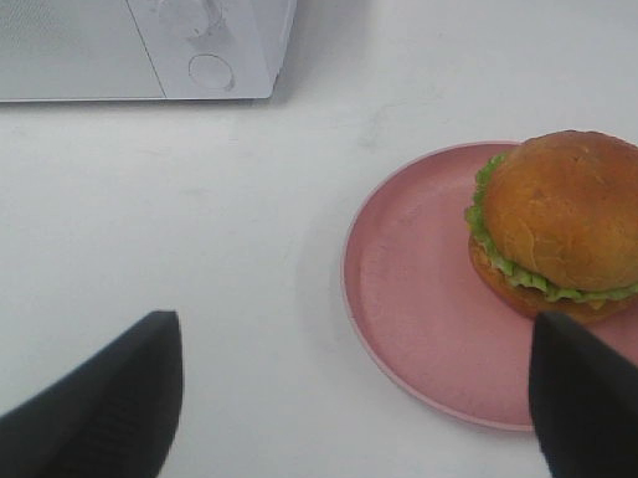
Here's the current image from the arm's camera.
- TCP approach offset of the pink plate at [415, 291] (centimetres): 25
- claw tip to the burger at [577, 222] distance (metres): 0.23
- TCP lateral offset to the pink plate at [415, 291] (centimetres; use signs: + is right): 4
